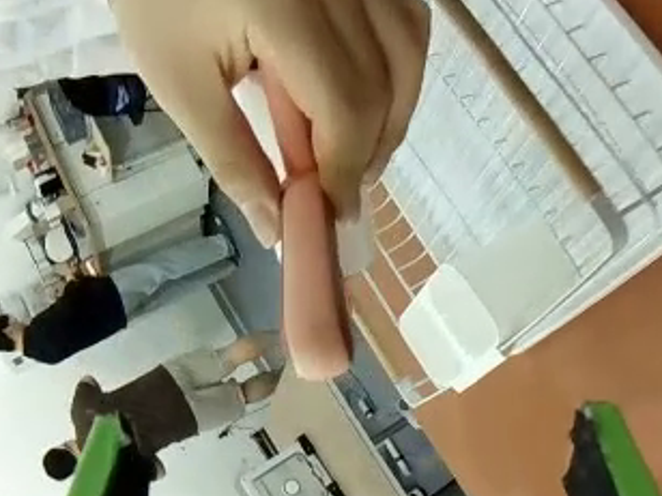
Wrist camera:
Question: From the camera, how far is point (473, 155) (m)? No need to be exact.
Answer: Approximately 0.7m.

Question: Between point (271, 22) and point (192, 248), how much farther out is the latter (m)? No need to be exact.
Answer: Point (192, 248) is farther by 4.5m.

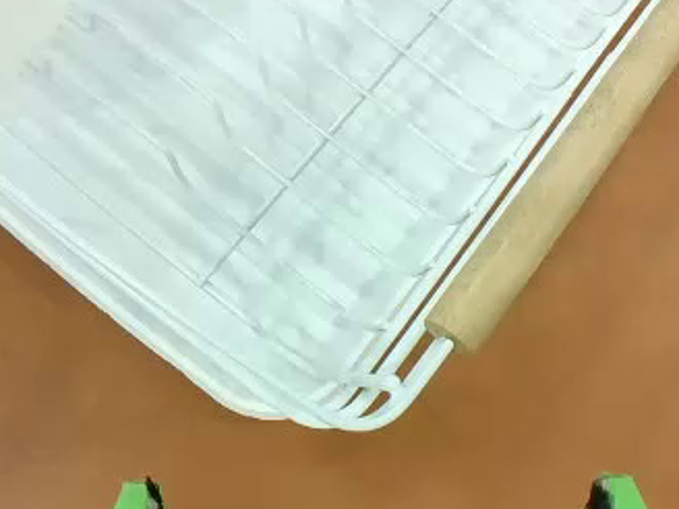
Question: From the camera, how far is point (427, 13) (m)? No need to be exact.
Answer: Approximately 0.3m.

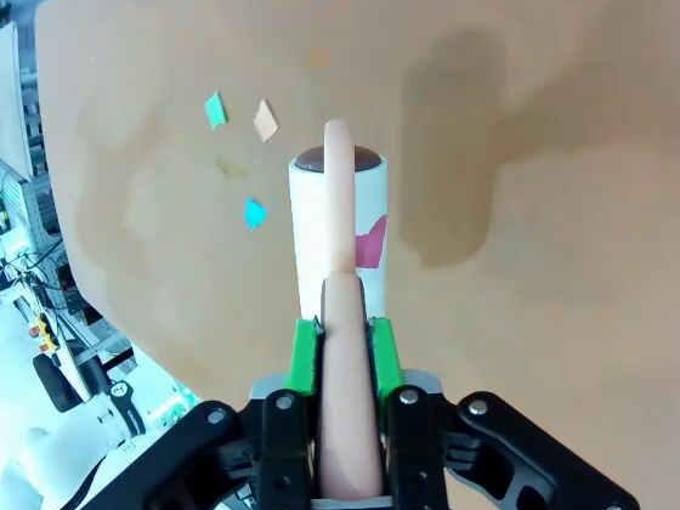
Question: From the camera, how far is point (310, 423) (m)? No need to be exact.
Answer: Approximately 0.1m.

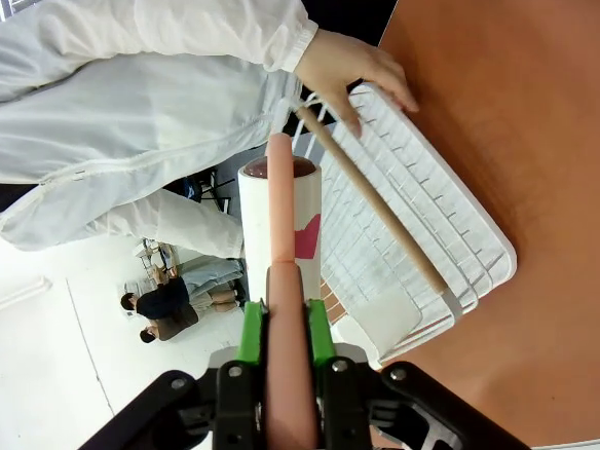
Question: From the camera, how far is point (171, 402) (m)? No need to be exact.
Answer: Approximately 0.1m.

